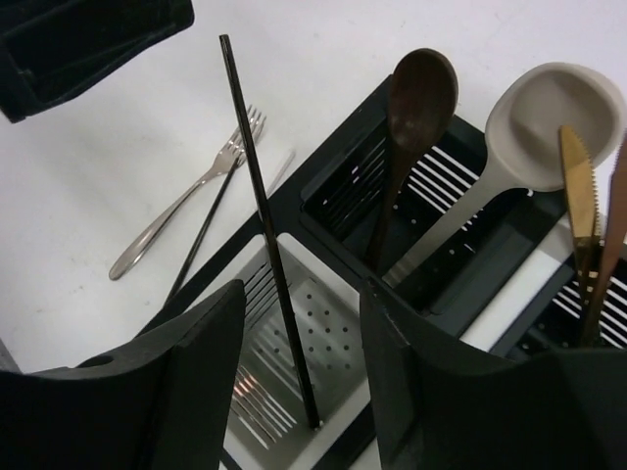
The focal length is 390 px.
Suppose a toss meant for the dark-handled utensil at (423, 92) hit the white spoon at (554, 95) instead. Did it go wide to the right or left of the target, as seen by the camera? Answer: right
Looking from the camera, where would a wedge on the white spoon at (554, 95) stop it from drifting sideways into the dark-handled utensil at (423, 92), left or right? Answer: left
